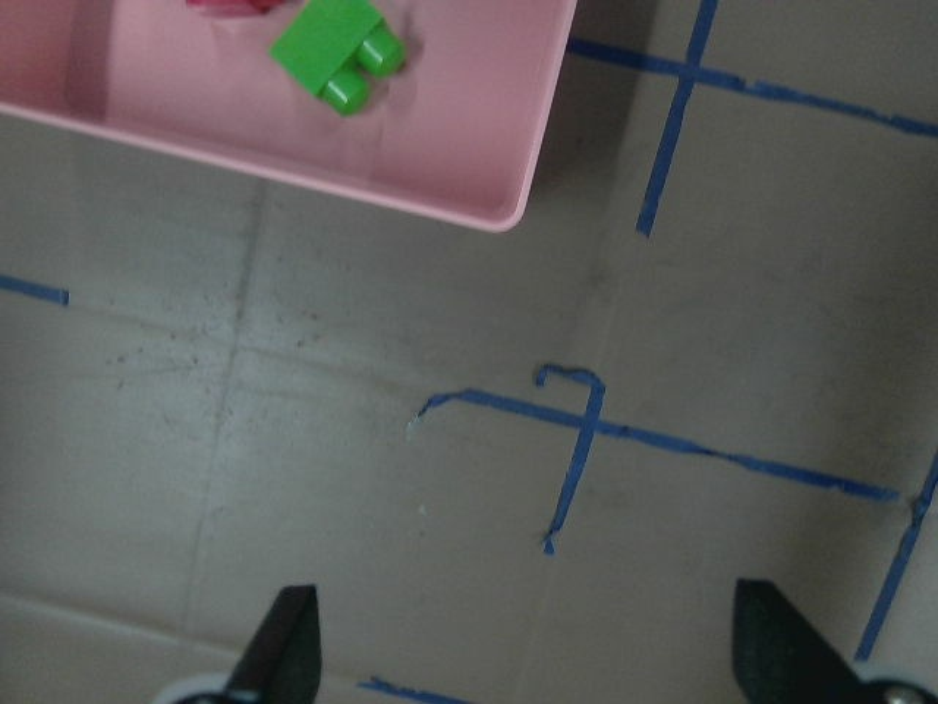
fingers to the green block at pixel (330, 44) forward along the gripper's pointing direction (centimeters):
26.4
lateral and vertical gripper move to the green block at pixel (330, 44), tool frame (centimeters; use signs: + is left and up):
9.6, 21.0
